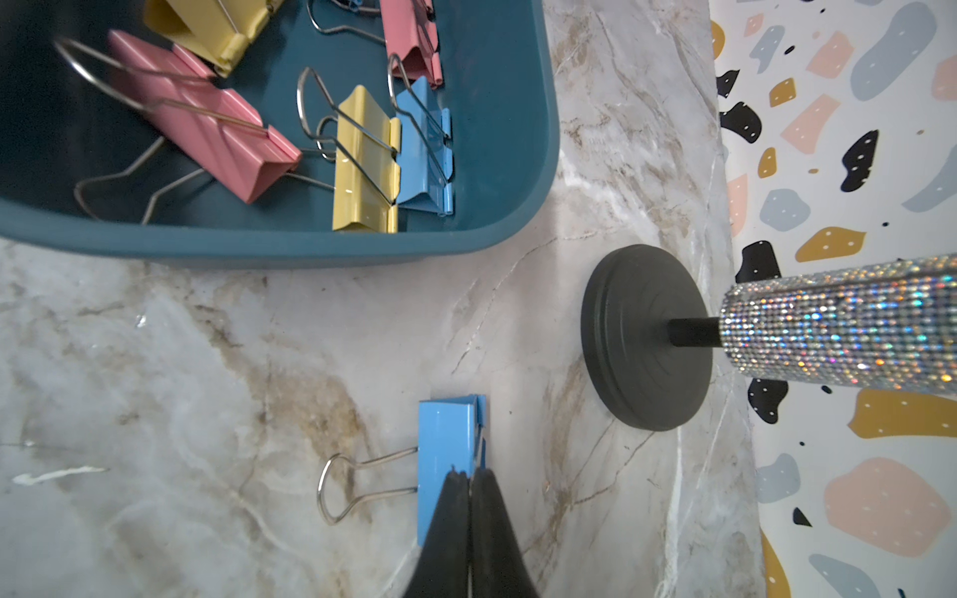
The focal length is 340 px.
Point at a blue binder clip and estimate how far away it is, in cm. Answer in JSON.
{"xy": [423, 158], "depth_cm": 14.7}
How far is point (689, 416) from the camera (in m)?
0.213
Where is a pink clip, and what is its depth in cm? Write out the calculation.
Pixel: (247, 156)
Edges: (168, 138), (214, 86)
Apparent size = √((214 − 168)² + (138 − 86)²) = 69 px
Real size ≈ 2.3 cm
Depth = focal length × real size ÷ apparent size = 340 × 2.3 ÷ 69 = 11.3 cm
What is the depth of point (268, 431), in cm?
12.3
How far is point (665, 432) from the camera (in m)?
0.226
